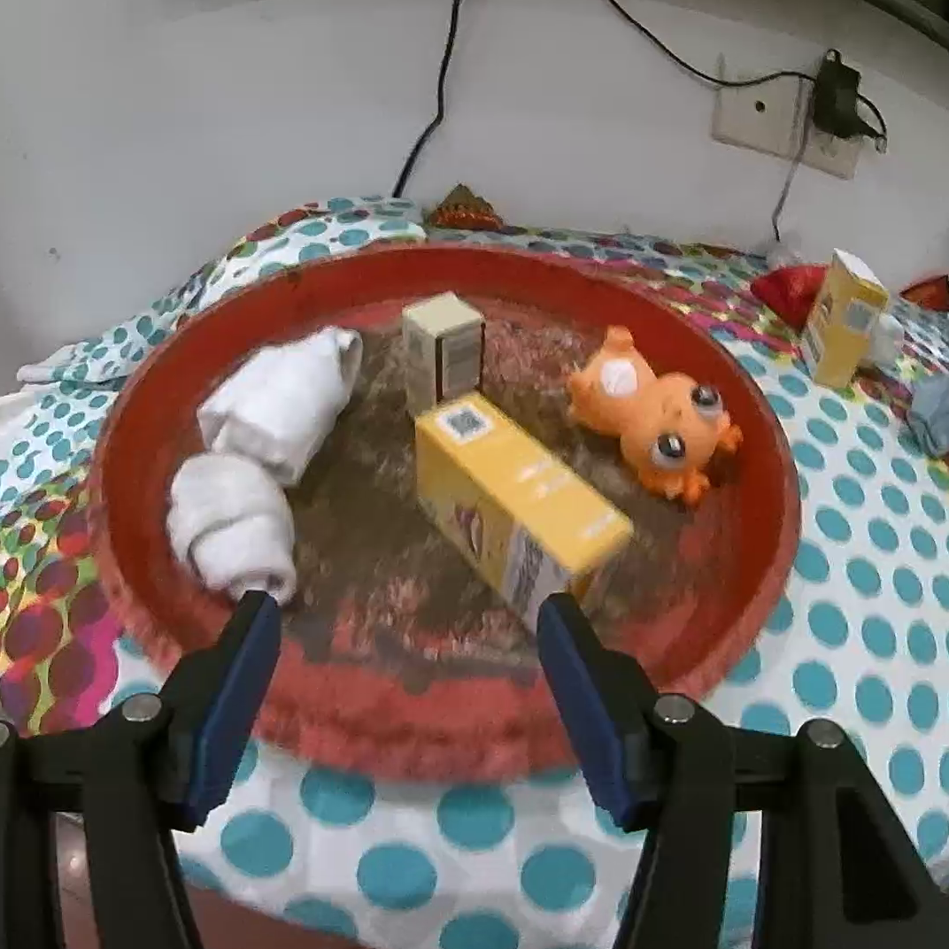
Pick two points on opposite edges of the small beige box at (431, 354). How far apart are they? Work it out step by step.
True size ≈ 3.7 cm
Edges: (403, 356), (484, 352)
Size in the image = √((484 - 403)² + (356 - 352)²) = 81 px
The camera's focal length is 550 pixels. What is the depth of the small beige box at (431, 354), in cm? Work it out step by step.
Distance from the camera = focal length · true size / size in the image = 550 · 3.7 / 81 = 25.1 cm
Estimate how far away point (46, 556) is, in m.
0.221
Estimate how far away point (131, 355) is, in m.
0.524
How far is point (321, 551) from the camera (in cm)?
22.3
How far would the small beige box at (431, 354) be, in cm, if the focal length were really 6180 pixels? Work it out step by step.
Distance from the camera = focal length · true size / size in the image = 6180 · 3.7 / 81 = 282.3 cm
